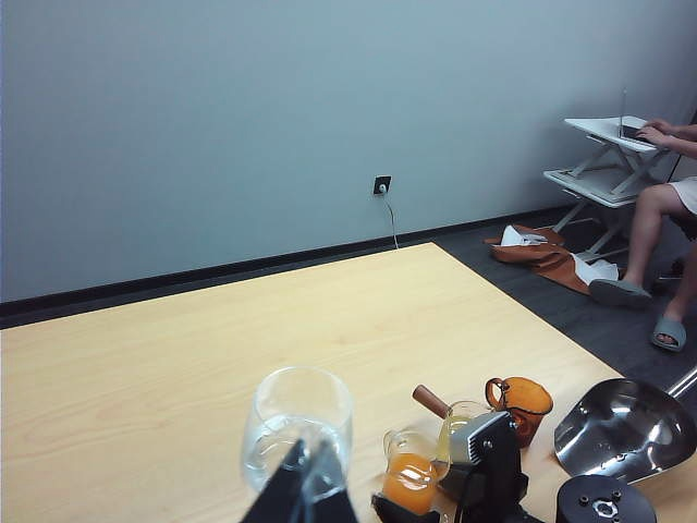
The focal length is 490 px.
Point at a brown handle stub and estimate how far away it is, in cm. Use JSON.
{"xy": [422, 394], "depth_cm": 56.9}
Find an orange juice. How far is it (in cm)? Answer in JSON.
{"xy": [410, 484], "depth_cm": 47.2}
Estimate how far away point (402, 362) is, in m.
0.680
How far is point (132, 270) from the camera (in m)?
1.979
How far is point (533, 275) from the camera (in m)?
2.665
